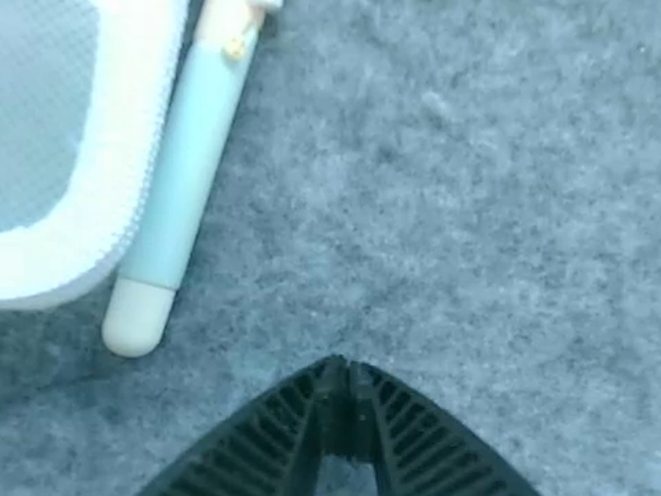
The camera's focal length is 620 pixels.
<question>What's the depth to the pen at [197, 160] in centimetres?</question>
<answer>approximately 12.7 centimeters</answer>
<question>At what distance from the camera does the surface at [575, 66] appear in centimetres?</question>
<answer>approximately 12.7 centimeters</answer>
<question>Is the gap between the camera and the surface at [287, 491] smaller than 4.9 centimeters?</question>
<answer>no</answer>
